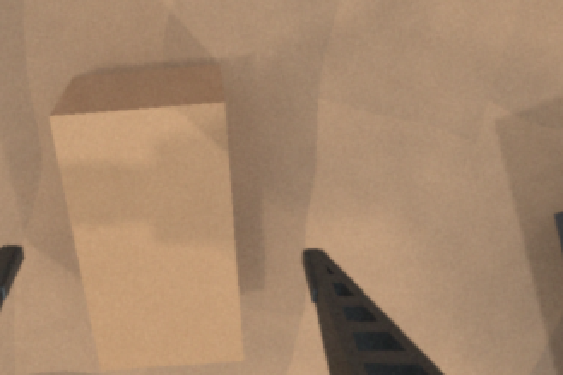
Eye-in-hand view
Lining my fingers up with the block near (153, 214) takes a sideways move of 5 mm to the left.
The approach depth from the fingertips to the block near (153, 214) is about 21 mm.
